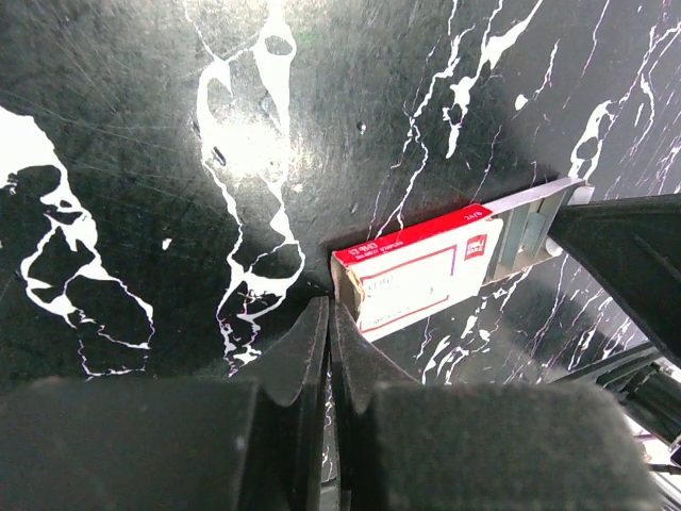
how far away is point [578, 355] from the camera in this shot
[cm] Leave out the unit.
33.1
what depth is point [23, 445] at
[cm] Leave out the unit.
3.1
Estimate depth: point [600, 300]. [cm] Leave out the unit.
29.5
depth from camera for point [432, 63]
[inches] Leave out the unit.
4.9
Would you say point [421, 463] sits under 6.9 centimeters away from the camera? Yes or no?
Yes.
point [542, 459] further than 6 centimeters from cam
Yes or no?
No.
